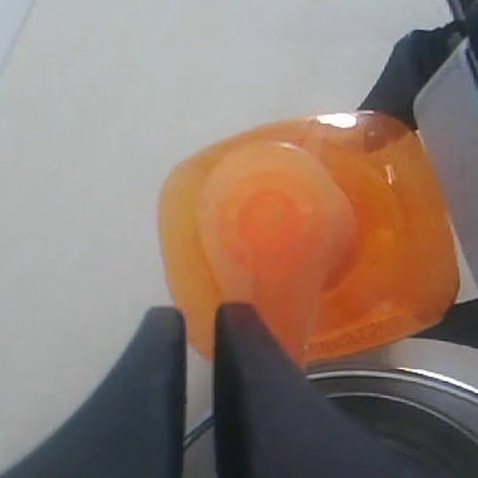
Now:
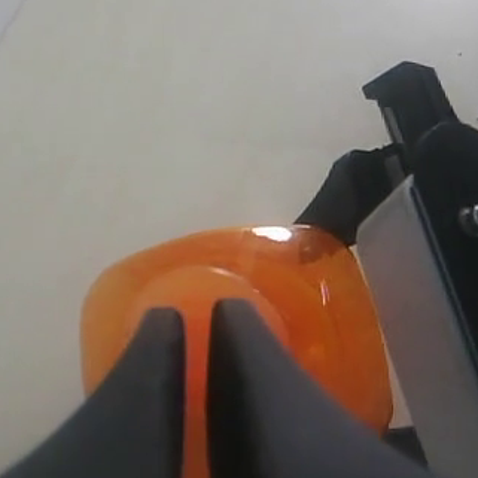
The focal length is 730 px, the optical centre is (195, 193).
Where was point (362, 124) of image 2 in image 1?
[427, 11]
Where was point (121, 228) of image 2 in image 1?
[187, 131]
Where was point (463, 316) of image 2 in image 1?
out of view
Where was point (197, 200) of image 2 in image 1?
[260, 99]
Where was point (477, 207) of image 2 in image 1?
out of view
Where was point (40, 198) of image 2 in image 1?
[109, 108]
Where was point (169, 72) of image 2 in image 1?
out of view
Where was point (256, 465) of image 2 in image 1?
on the gripper
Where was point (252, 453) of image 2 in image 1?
on the gripper
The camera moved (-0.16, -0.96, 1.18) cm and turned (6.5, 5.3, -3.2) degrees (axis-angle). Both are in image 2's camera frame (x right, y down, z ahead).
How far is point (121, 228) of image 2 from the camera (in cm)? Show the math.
Same point in image 1: (187, 131)
Lens distortion: small
With the camera's turn undone = (187, 131) rotated by (-6.5, -5.3, 3.2) degrees = (120, 212)
Shift in y = 212 - 228 = -16 px
Pixels from centre = 212 - 193 = 19 px
Depth = (focal length * move down - pixels from centre * move ahead) / shift = (730 * (-0.96) - 19 * 1.18) / (-16) = (-700.8 - 22.42) / (-16) = -723.22 / (-16) = 45.2 cm
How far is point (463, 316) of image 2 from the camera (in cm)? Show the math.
Same point in image 1: out of view, so can't triangulate
Depth ≈ 16.6 cm
